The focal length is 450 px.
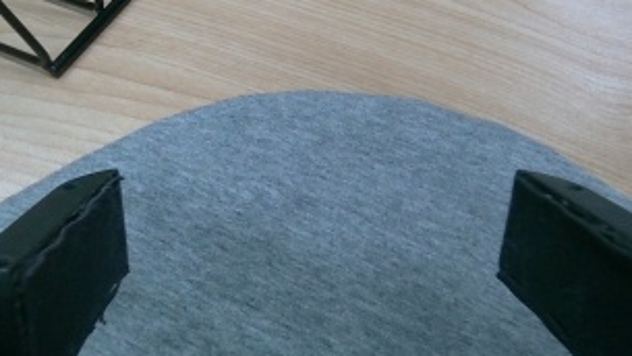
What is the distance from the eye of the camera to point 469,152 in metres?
0.148

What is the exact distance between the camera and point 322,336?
118 mm

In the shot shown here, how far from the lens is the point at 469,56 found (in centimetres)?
17.9

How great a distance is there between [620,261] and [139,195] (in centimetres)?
11.2

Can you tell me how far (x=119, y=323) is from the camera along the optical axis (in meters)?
0.114

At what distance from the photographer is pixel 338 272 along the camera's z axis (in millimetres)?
125

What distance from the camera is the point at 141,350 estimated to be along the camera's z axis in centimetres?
11.2

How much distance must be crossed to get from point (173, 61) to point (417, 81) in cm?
9.2

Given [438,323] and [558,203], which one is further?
[438,323]

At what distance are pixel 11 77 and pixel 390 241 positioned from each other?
14.6 centimetres

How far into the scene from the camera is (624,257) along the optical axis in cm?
6.9

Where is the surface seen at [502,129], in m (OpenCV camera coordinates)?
(0.061, -0.016, 0.154)

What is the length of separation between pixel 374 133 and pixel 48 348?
11.0 cm

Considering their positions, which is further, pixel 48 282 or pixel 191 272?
pixel 191 272

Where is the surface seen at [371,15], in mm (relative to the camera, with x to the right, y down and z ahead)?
(23, -67, 186)

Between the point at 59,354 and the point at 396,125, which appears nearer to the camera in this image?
the point at 59,354

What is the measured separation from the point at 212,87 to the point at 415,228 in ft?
0.282

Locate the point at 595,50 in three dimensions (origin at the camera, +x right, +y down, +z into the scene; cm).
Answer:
(11.0, -5.1, 18.7)

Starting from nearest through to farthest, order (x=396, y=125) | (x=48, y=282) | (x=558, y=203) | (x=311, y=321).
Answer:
1. (x=48, y=282)
2. (x=558, y=203)
3. (x=311, y=321)
4. (x=396, y=125)

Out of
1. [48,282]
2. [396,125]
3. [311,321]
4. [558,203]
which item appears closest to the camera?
[48,282]

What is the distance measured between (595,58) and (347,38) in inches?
3.84

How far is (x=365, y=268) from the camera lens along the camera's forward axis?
0.127 m

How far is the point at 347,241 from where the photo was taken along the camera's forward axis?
130 millimetres
